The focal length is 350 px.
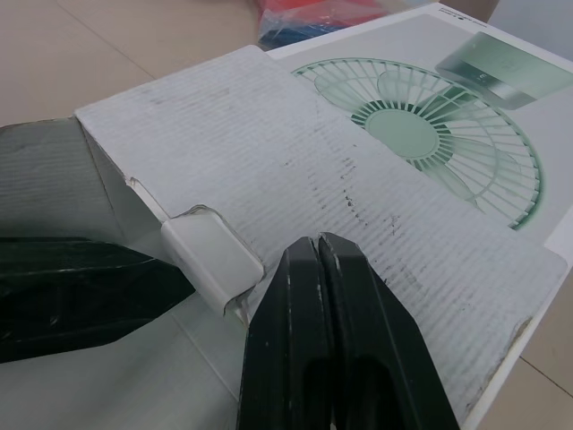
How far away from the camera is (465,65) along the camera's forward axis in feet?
0.610

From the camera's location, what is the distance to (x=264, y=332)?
6.5cm

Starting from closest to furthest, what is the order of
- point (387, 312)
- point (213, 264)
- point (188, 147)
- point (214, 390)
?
point (387, 312), point (213, 264), point (188, 147), point (214, 390)

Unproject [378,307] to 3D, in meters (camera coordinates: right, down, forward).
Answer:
(0.017, 0.016, 0.067)

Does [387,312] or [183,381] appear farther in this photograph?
[183,381]

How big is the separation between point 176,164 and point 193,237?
30mm

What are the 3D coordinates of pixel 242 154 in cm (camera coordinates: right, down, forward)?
(-1.6, -2.4, 12.6)

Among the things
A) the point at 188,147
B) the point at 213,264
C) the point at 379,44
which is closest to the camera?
the point at 213,264

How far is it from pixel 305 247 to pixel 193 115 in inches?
2.87

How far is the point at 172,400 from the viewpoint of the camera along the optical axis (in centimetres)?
14.5

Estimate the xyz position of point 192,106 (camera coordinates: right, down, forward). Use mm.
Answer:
(-36, -44, 136)

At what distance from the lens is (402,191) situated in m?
0.124

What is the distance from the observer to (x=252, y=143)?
0.130 metres

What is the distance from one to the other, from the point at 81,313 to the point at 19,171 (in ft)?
0.200

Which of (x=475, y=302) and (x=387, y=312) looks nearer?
(x=387, y=312)

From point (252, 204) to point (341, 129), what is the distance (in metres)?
0.053

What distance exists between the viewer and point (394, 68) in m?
0.175

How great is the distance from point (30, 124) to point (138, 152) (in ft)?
0.133

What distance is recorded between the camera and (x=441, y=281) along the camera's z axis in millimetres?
103

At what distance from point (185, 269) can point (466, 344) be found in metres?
0.078

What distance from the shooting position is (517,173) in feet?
0.450

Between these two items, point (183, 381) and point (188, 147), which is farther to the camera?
point (183, 381)

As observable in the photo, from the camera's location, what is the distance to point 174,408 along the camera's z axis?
14.3 centimetres
